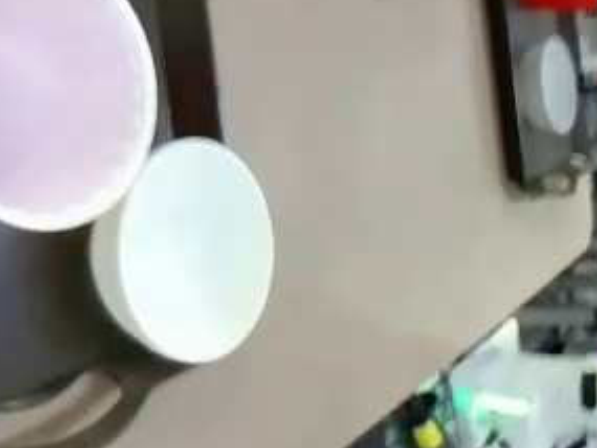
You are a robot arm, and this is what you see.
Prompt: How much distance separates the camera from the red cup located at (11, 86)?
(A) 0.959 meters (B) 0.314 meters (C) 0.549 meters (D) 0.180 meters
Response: (B) 0.314 meters

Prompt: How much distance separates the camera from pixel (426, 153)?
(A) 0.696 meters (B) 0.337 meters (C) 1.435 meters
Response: (A) 0.696 meters

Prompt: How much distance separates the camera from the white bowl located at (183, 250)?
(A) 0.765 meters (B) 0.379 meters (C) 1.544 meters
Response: (B) 0.379 meters

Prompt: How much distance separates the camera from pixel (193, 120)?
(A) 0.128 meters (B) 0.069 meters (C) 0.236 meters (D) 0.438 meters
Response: (D) 0.438 meters

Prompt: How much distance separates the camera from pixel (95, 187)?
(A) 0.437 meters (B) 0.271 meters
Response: (B) 0.271 meters

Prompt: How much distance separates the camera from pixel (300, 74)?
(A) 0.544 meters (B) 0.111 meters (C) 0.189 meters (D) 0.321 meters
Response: (A) 0.544 meters

